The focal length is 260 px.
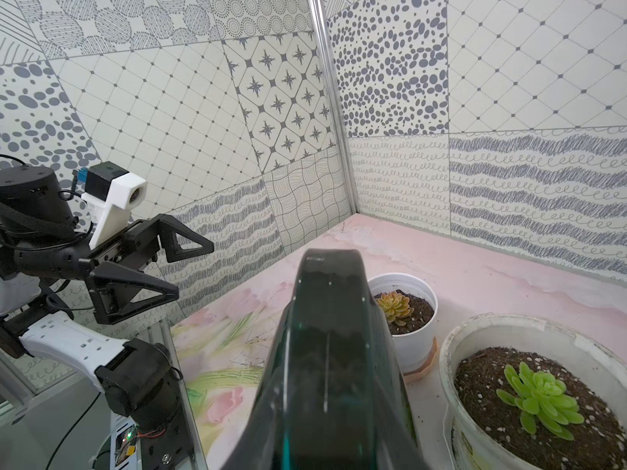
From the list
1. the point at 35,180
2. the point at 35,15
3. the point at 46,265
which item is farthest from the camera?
the point at 35,15

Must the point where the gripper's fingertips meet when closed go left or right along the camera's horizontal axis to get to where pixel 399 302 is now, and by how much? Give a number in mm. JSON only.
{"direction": "right", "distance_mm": 134}

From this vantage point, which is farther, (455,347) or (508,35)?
(508,35)

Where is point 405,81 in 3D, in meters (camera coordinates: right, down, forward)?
(0.244, -0.377, 0.678)

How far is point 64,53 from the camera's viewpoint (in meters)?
0.528

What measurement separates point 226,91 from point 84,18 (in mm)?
291

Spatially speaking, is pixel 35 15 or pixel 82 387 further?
pixel 82 387

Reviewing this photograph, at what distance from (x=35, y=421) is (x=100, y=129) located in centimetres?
57.8

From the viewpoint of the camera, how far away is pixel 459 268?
62.0 centimetres

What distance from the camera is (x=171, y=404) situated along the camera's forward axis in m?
0.481

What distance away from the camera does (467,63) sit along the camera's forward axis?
551mm

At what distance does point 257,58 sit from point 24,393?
36.87 inches

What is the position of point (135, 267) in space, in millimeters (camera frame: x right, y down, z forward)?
(-233, 39, 352)

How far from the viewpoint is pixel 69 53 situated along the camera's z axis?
20.90 inches

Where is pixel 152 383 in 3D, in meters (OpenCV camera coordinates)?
(-0.257, 0.221, 0.432)

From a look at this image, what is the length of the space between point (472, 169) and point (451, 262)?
22.1 cm

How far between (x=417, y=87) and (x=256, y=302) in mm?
672

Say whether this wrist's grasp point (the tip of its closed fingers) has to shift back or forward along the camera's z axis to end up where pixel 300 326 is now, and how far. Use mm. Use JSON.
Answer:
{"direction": "back", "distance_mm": 25}

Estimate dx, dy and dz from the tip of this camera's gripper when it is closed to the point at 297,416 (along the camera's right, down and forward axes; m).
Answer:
(-0.007, -0.011, -0.037)

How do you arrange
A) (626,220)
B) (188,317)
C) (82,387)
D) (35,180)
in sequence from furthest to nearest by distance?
1. (188,317)
2. (82,387)
3. (626,220)
4. (35,180)

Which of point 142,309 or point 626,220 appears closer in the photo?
point 142,309

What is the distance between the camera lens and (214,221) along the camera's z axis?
0.771 meters

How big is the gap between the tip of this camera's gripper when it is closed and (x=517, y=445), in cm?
27.2

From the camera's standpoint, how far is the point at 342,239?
87.4cm

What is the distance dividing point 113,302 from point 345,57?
834 millimetres

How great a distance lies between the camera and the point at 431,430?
366 mm

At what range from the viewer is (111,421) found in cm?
51.1
